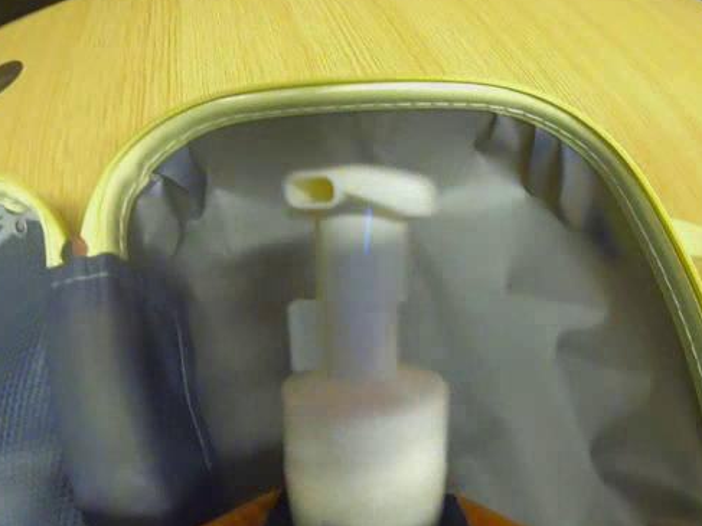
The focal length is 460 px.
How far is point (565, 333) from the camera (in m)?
0.216
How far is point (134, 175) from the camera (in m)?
0.166
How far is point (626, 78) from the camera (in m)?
0.310
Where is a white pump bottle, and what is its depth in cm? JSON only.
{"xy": [363, 404], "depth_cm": 10.2}
